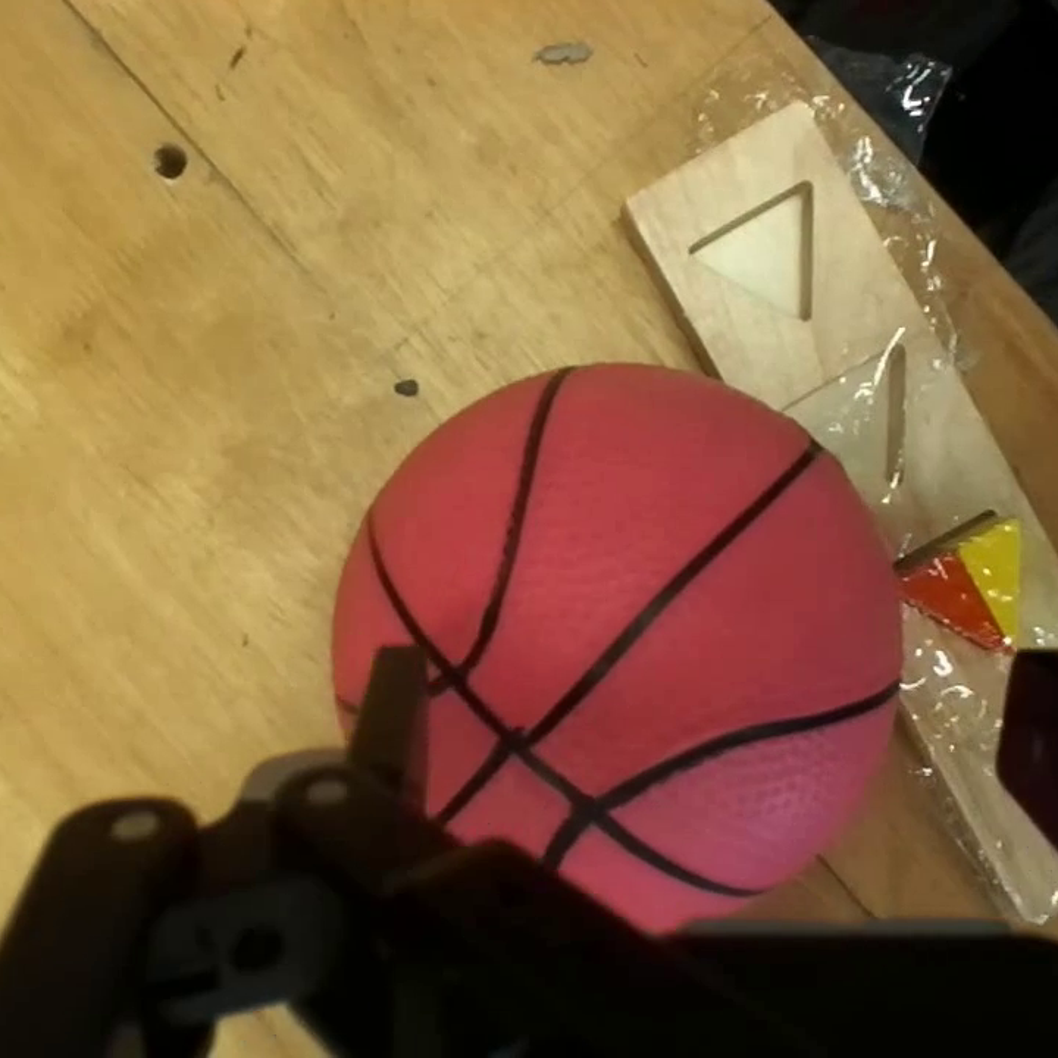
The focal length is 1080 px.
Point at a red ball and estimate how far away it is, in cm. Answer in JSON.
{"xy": [619, 553], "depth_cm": 18.1}
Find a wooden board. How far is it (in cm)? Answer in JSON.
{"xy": [835, 350], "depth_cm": 27.5}
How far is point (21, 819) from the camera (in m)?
0.294
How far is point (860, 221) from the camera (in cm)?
27.5
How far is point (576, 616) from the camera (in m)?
0.180
